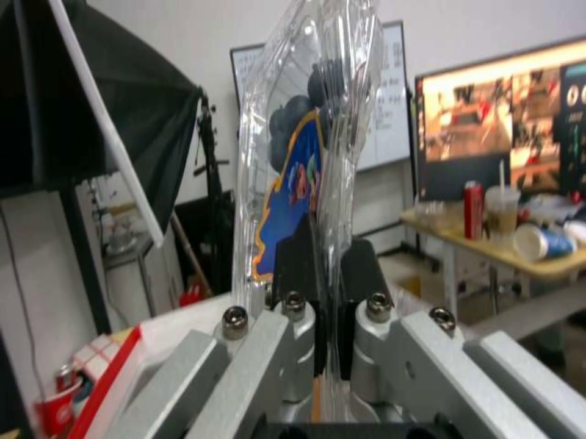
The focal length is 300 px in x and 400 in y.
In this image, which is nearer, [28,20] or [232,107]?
[28,20]

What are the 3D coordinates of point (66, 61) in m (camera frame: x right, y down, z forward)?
(-0.732, -0.384, 0.936)

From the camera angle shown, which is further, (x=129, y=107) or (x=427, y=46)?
(x=427, y=46)

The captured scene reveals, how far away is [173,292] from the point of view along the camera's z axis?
226.8cm

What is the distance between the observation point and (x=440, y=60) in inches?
107.78

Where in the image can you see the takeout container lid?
[256, 171]

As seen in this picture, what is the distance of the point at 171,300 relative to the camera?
2.151m

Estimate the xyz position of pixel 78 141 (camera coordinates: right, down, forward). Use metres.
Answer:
(-0.724, -0.199, 0.977)

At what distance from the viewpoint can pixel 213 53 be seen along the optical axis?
7.754 feet

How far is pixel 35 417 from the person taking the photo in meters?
0.834

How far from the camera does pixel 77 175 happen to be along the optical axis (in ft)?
3.126

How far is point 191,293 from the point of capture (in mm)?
2447

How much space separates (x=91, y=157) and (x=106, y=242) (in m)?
0.623

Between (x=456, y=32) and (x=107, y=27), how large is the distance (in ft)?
9.483

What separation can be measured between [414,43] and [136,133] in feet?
8.277

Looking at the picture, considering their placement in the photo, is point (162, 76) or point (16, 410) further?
point (162, 76)

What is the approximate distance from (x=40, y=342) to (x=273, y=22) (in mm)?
2227

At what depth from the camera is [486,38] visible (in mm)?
2819
